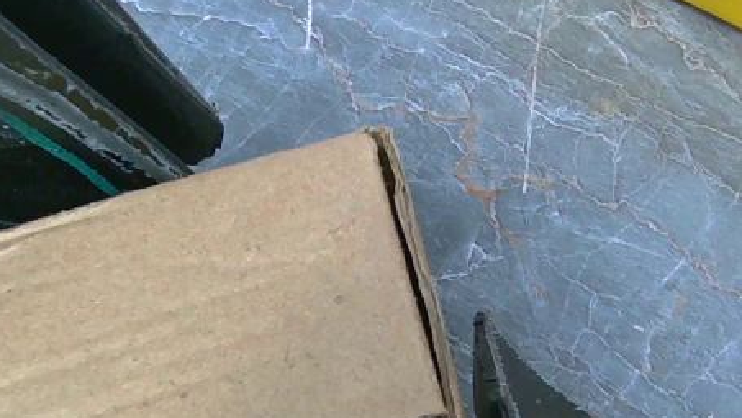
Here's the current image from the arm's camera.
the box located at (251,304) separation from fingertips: 6.9 cm
